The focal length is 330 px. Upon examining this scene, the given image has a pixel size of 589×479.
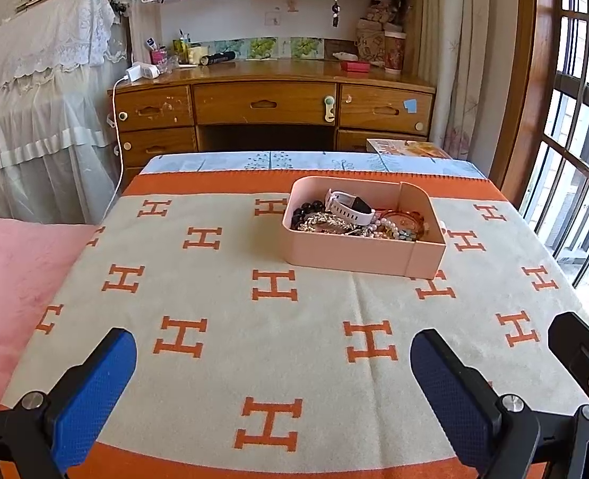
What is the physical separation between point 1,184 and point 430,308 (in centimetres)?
171.4

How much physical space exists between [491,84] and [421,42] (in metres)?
0.347

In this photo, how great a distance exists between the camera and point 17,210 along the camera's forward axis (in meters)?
1.128

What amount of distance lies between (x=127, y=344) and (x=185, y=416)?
161mm

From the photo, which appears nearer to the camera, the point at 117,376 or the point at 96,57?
the point at 117,376

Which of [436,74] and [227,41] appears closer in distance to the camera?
[436,74]

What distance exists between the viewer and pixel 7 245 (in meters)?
0.567

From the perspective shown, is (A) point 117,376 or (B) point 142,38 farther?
(B) point 142,38

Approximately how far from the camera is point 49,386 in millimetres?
217

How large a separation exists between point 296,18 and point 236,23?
283mm

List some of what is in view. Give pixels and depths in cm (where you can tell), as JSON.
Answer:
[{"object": "wooden desk", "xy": [272, 102], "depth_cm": 103.4}, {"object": "white smartwatch", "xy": [349, 204]}, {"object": "pink tray", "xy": [357, 254], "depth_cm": 34.0}]

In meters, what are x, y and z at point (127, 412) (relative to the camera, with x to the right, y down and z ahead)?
(-0.135, 0.143, 0.215)

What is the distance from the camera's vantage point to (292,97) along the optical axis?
3.354ft

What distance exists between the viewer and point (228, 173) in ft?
1.771

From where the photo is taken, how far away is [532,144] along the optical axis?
2.520 ft

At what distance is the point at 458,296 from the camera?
1.068 feet

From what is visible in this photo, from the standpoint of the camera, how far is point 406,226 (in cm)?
41.9

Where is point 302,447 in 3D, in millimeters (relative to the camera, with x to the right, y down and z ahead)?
(9, 153, 205)
